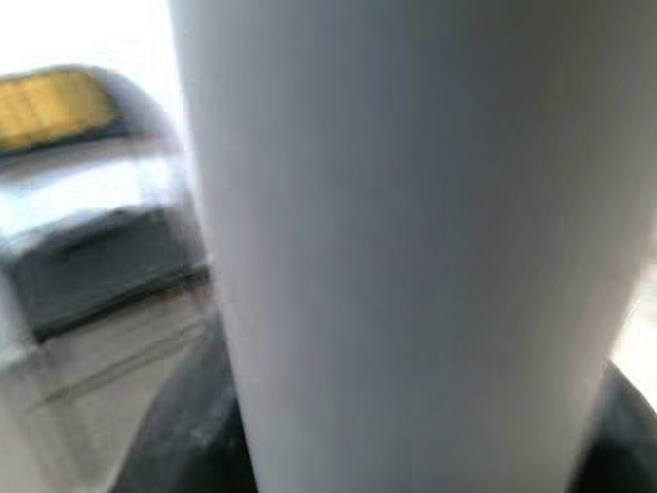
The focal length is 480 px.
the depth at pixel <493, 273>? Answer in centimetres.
5.1cm from the camera.
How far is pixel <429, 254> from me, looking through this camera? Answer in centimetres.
5.1cm.
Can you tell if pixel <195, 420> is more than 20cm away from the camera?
no
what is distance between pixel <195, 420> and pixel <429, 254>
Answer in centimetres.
roughly 3.8cm
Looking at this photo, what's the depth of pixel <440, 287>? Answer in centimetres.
It's 5.2cm away.
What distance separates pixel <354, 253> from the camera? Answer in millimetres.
It's 52mm away.
